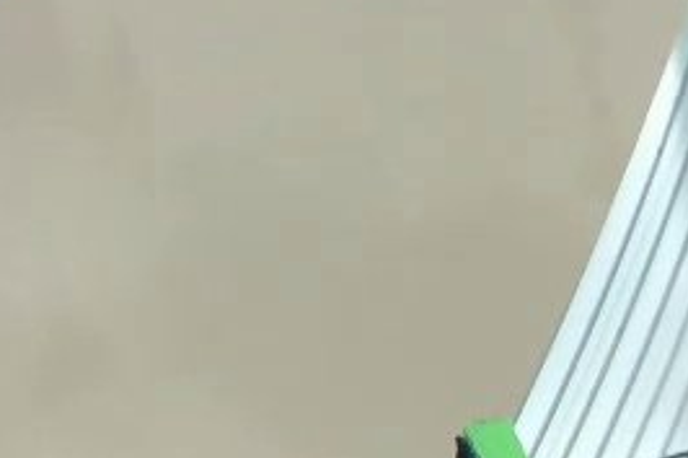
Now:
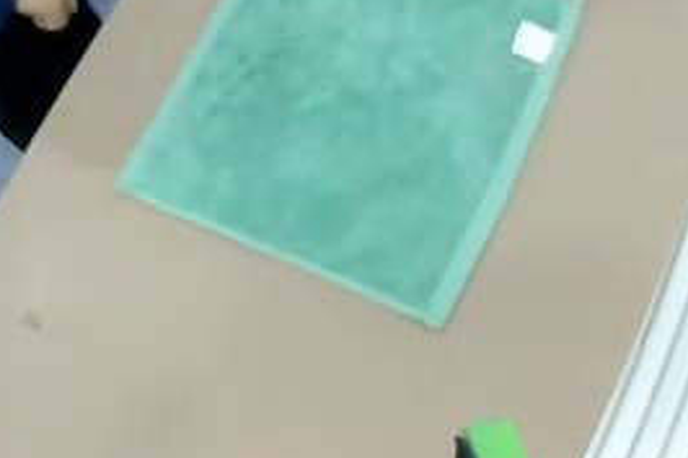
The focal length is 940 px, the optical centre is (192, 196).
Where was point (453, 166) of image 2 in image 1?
[379, 127]
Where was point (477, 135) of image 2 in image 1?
[405, 96]
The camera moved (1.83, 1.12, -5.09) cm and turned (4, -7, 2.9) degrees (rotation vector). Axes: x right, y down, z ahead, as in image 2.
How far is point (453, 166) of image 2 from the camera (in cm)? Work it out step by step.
Match in image 1: (379, 127)
Lens distortion: too large to triangulate
Depth ≈ 81.1 cm
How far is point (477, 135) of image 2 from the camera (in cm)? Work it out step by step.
Match in image 1: (405, 96)
Lens distortion: too large to triangulate
Depth ≈ 81.5 cm
